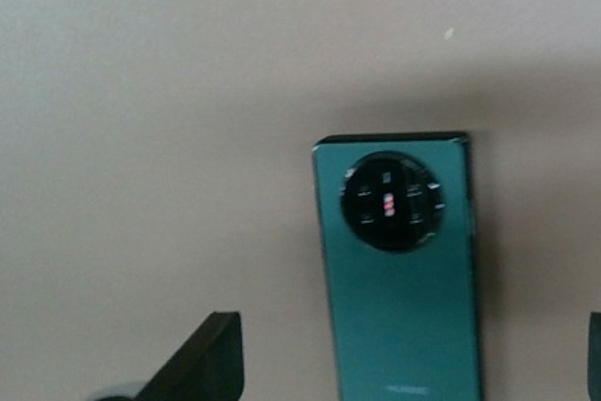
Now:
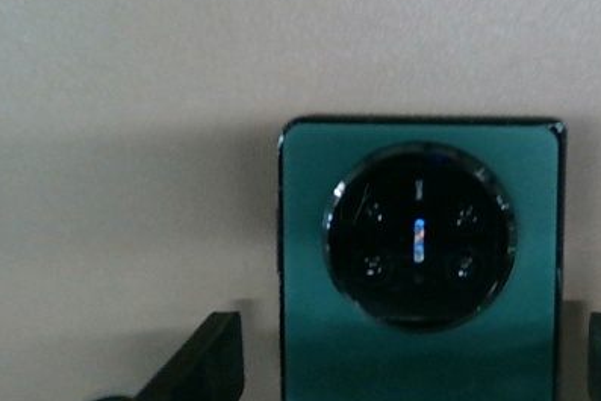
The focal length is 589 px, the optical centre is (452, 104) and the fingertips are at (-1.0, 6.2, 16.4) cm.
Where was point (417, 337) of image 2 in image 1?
[392, 256]
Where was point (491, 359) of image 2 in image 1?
[434, 269]
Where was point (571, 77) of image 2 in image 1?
[474, 108]
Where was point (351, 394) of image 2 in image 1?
[361, 286]
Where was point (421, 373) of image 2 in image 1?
[397, 275]
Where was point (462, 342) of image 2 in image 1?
[417, 260]
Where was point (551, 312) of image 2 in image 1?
[465, 247]
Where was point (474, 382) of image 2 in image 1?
[424, 286]
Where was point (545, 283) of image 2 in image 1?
[459, 230]
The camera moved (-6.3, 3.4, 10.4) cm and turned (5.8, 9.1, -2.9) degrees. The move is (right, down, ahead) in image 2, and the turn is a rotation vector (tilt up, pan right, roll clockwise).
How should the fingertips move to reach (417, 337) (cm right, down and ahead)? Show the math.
Same point in image 1: (392, 256)
Lens distortion: small
Corrected for the turn = (392, 256) rotated by (-5.8, -9.1, 2.9) degrees = (282, 322)
Disparity in x = 282 − 417 = -135 px
Pixels from centre = 282 − 452 = -170 px
Depth = (focal length × move right − pixels from centre × move ahead) ÷ disparity = (589 × (-6.3) − (-170) × 10.4) ÷ (-135) = (-3710.7 − (-1768)) ÷ (-135) = -1942.7 ÷ (-135) = 14.4 cm
Right of the camera = (x − centre x) × depth ÷ focal length = (417 − 452) × 14.4 ÷ 589 = -0.9 cm
Down from the camera = (y − centre y) × depth ÷ focal length = (337 − 104) × 14.4 ÷ 589 = 5.7 cm
Offset = (right, down, depth) − fingertips = (-0.9, 5.7, 14.4) − (-1.0, 6.2, 16.4) = (0.1, -0.5, -2.0) cm
If I closed now, would that point be between the fingertips? yes
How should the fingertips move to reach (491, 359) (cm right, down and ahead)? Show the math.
Same point in image 1: (434, 269)
Lens distortion: small
Corrected for the turn = (434, 269) rotated by (-5.8, -9.1, 2.9) degrees = (326, 336)
Disparity in x = 326 − 491 = -165 px
Pixels from centre = 326 − 452 = -126 px
Depth = (focal length × move right − pixels from centre × move ahead) ÷ disparity = (589 × (-6.3) − (-126) × 10.4) ÷ (-165) = (-3710.7 − (-1310.4)) ÷ (-165) = -2400.3 ÷ (-165) = 14.5 cm
Right of the camera = (x − centre x) × depth ÷ focal length = (491 − 452) × 14.5 ÷ 589 = 1.0 cm
Down from the camera = (y − centre y) × depth ÷ focal length = (359 − 104) × 14.5 ÷ 589 = 6.3 cm
Offset = (right, down, depth) − fingertips = (1.0, 6.3, 14.5) − (-1.0, 6.2, 16.4) = (2.0, 0.1, -1.9) cm
If I closed now, would that point be between the fingertips? yes
